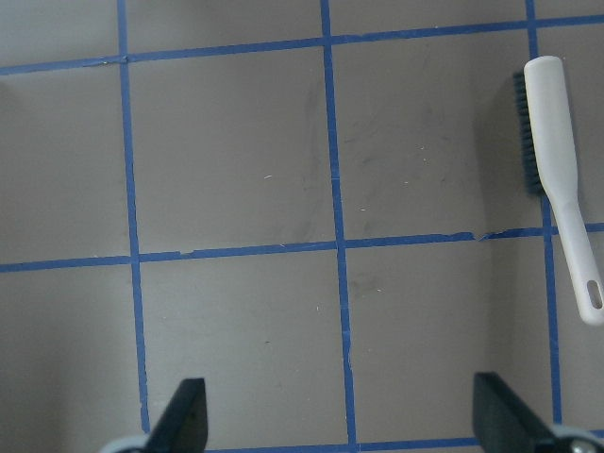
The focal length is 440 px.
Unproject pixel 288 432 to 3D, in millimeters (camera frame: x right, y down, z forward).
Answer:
(-18, 243, 519)

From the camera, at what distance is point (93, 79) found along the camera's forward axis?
0.52 metres

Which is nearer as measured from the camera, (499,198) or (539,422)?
(539,422)

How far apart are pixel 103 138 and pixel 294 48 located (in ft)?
0.82

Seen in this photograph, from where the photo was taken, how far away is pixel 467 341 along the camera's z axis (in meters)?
0.51

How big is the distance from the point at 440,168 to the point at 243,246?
0.25 m

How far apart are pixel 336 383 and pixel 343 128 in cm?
29.9

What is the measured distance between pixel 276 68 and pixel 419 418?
1.456 ft

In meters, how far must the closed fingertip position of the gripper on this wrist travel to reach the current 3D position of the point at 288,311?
0.36

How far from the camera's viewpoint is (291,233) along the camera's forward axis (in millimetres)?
516

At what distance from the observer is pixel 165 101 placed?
52.0cm

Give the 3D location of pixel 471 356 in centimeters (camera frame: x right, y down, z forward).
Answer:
(19.5, 14.9, 50.9)

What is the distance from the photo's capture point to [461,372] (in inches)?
20.06

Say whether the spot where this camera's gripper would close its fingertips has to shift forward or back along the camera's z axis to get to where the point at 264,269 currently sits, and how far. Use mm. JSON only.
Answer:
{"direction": "forward", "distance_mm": 357}

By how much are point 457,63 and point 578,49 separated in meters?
0.14

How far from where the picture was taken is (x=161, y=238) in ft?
1.71

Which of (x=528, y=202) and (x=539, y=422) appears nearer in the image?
(x=539, y=422)

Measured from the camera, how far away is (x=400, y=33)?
507mm

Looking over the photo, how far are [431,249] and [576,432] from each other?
0.27 m

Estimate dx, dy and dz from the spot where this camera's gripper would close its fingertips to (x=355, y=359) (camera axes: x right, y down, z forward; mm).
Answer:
(49, 96, 354)

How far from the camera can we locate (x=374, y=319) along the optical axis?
513 millimetres

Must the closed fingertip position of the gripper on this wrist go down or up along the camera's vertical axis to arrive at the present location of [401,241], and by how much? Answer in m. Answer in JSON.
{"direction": "up", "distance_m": 0.042}

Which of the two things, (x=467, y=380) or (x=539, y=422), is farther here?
(x=467, y=380)

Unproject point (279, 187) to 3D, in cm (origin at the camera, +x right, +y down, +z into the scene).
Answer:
(-2.8, -4.8, 51.6)

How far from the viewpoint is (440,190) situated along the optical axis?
20.00 inches
